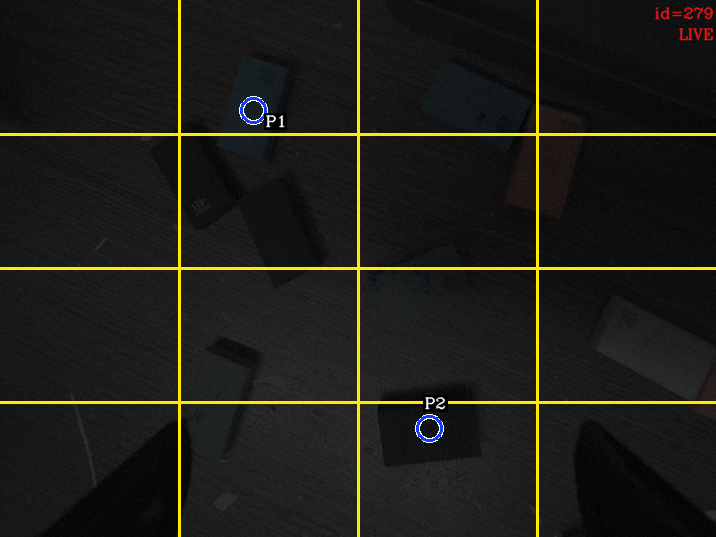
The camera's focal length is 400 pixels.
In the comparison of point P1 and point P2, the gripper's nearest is point P2.
